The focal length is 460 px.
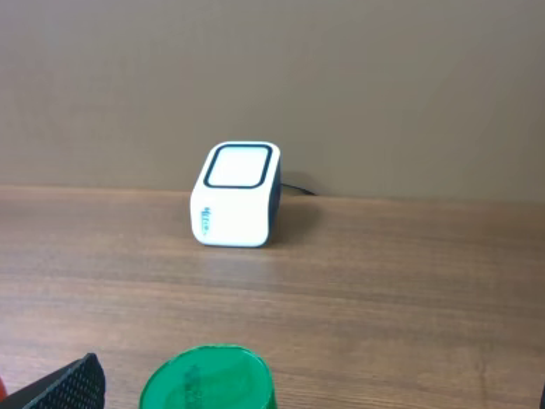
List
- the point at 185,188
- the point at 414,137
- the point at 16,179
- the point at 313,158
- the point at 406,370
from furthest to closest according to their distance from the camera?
the point at 16,179 > the point at 185,188 > the point at 313,158 > the point at 414,137 > the point at 406,370

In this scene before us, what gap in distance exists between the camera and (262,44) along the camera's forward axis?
0.576 meters

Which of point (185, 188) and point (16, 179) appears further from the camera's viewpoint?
point (16, 179)

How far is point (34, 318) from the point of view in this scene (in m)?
0.437

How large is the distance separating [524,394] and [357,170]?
14.50 inches

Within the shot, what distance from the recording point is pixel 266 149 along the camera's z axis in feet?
1.860

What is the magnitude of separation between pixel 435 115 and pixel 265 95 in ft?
0.722

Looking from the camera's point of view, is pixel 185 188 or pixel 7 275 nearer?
pixel 7 275

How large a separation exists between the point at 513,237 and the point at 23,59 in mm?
685

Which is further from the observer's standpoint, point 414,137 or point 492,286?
point 414,137

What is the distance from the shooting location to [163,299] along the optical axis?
1.465 ft

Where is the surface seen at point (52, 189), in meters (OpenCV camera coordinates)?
(-0.335, -0.022, 0.739)

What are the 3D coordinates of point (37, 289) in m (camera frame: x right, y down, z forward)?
(-0.234, 0.086, 0.482)

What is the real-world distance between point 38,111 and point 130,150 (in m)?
0.145

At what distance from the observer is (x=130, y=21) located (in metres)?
0.607

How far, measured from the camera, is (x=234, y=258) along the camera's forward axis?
1.656ft

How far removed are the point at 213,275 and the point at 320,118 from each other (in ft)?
0.832

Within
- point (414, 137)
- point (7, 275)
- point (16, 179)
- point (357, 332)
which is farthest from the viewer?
point (16, 179)

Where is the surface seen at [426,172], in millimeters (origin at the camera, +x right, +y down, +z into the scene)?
(207, -42, 591)

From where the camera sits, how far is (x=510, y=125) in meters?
0.538

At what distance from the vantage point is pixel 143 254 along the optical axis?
0.531 meters

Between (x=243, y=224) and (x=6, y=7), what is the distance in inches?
17.42

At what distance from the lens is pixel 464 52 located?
0.518 metres
